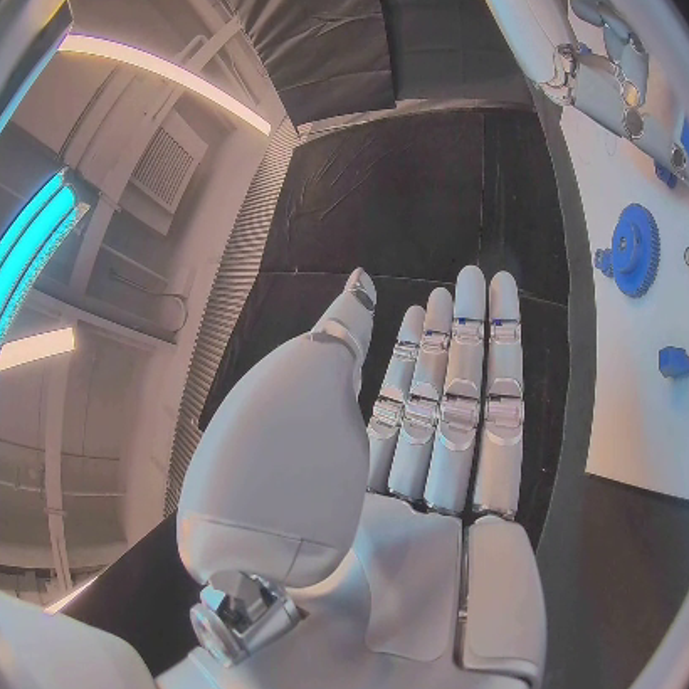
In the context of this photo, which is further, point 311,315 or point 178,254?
point 178,254

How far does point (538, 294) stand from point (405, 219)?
0.506m

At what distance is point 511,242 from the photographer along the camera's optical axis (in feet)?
2.002

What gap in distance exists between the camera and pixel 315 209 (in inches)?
40.72

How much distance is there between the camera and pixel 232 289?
1279 millimetres

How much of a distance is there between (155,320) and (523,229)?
2.839m

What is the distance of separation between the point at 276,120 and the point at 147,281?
1720 mm

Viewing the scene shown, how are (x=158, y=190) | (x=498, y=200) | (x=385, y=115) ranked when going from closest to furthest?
1. (x=498, y=200)
2. (x=385, y=115)
3. (x=158, y=190)

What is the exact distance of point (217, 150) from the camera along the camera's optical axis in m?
1.920

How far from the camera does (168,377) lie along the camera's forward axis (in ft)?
5.694

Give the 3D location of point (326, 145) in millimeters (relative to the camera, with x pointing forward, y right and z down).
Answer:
(1099, -95, -891)

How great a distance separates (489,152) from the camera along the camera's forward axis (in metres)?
0.680

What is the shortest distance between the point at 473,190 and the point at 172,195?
252.1 cm

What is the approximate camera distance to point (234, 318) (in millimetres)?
1213

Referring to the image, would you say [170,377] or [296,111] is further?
[170,377]

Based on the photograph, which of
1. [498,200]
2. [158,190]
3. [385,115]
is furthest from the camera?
[158,190]

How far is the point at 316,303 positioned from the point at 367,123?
0.831 metres

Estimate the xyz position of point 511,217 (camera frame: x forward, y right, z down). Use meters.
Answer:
(0.618, 0.569, -0.353)

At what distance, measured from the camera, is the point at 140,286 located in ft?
5.539

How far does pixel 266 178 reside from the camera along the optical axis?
4.399ft

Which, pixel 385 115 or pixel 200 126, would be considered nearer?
pixel 385 115

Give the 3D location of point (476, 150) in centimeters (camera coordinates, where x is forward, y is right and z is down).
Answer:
(70.6, 52.4, -62.4)

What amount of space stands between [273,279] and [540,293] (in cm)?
110.3
